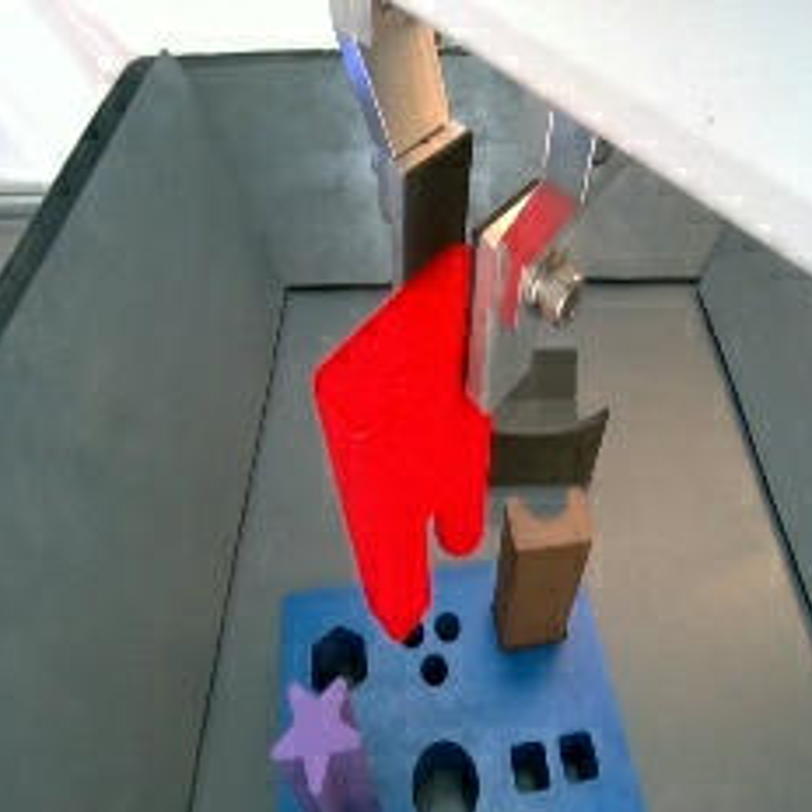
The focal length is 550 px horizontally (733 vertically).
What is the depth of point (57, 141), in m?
0.781
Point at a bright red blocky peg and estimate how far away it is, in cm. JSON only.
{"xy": [407, 446], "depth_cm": 15.1}
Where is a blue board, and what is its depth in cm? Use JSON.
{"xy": [523, 761], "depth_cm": 38.1}
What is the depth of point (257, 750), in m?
0.409
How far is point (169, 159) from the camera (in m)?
0.571
